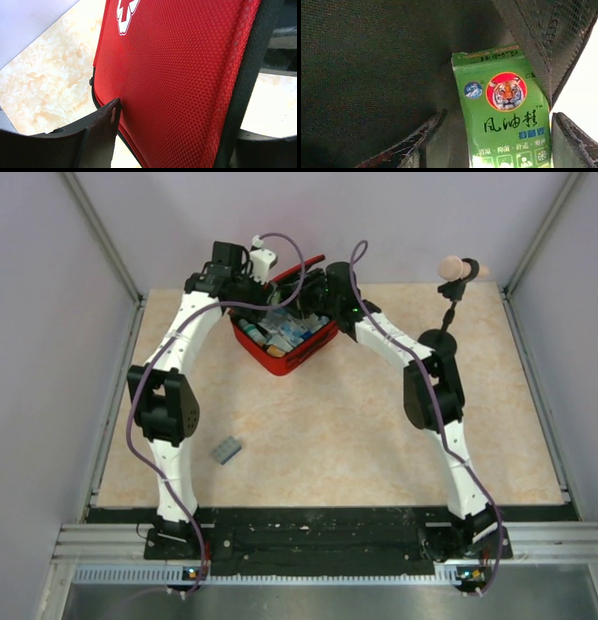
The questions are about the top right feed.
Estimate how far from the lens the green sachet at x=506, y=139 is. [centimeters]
13.3
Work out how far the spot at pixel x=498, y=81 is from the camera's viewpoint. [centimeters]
12.8
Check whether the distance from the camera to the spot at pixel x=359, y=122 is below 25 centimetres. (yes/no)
yes
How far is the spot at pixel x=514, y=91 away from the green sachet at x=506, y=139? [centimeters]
1.9
